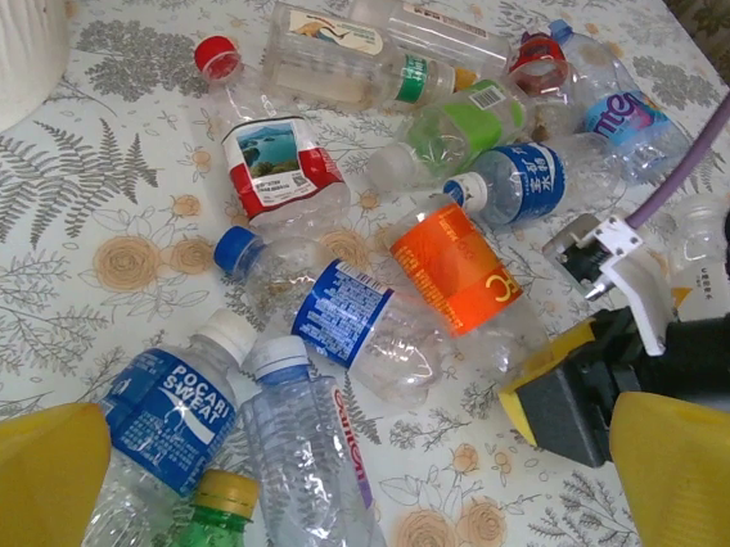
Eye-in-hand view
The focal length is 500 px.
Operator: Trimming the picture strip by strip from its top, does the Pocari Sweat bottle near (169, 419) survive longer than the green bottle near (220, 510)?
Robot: No
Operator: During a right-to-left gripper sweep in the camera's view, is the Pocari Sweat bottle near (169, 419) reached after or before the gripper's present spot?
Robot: After
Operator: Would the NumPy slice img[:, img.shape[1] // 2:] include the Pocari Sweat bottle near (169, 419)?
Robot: No
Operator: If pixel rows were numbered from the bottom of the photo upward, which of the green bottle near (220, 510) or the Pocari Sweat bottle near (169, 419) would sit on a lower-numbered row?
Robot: The green bottle
